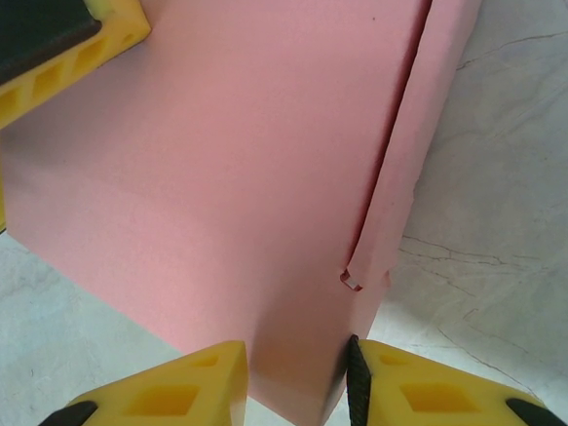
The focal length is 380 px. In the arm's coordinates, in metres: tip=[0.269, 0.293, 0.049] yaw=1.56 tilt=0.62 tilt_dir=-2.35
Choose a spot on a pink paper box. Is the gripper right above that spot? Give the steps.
Pink paper box: at (219, 182)
Where the gripper would land: (301, 357)
Error right in the picture: about -0.021 m
Error up in the picture: about 0.044 m
Picture right, in the arm's axes = (cos(yaw), sin(yaw)) = (cos(1.56), sin(1.56)) = (0.011, 1.000)
Picture up, in the arm's axes = (-sin(yaw), cos(yaw)) = (-1.000, 0.011)
Move = error right * picture right + error up * picture up = -0.021 * (0.011, 1.000) + 0.044 * (-1.000, 0.011) = (-0.044, -0.021) m
Target = tip + move = (0.269, 0.293) + (-0.044, -0.021) = (0.225, 0.272) m
Length of the move = sqrt((-0.044)^2 + (-0.021)^2) = 0.049 m
Lined up (within 0.02 m)? 0.049 >= 0.02, so no
